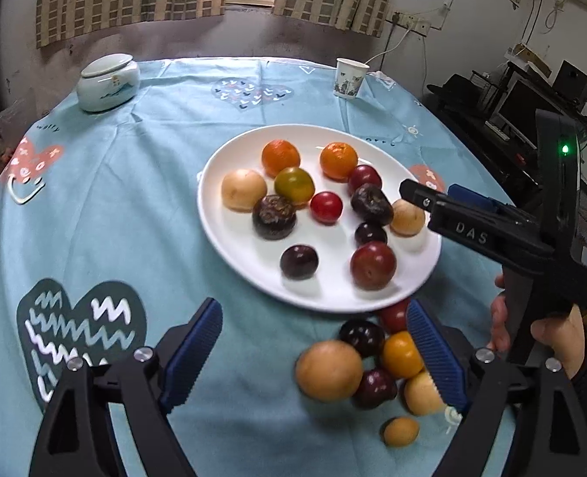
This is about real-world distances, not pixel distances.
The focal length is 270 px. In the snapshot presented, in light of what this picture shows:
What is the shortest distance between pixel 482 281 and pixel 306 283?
0.219 metres

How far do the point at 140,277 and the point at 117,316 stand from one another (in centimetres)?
4.2

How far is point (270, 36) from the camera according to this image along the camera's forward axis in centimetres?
88.2

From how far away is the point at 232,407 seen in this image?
15.6 centimetres

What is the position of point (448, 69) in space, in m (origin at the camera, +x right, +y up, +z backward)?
(0.826, 0.916, -1.052)

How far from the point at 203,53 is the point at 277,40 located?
31.8cm

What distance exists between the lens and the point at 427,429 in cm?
15.6

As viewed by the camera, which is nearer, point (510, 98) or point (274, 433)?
point (274, 433)

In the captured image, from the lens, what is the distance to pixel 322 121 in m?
0.425

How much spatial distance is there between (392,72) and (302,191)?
1.216m

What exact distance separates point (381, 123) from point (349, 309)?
0.403 metres

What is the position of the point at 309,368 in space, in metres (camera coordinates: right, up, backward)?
(0.009, -0.085, -0.161)

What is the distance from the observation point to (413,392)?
0.158 meters

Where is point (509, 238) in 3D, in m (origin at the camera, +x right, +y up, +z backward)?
(0.118, -0.001, -0.111)

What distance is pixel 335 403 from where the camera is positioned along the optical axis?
0.167m

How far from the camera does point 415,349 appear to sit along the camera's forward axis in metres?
0.172

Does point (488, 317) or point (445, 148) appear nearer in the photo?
point (488, 317)

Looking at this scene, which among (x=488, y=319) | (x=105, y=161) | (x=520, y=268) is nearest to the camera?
(x=520, y=268)

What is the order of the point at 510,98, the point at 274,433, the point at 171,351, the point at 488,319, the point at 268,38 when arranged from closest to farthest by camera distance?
the point at 171,351 < the point at 274,433 < the point at 488,319 < the point at 268,38 < the point at 510,98

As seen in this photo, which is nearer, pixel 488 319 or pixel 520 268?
pixel 520 268

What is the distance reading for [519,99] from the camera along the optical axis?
3.007 feet

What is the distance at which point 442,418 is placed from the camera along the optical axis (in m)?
0.161

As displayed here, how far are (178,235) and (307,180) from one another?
13.6cm
